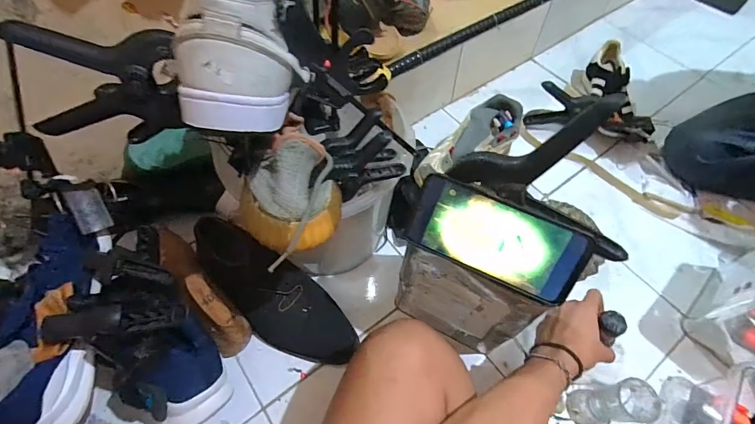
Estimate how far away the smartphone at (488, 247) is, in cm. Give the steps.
Opposite edges: (418, 201), (581, 274)
Physical span across the line of sight: about 17.5 cm
Span in pixels = sqrt((581 - 418)^2 + (274 - 201)^2) = 179 px
Focal length: about 380 px
Distance = focal length * physical span / span in pixels = 380 * 17.5 / 179 = 37.2 cm
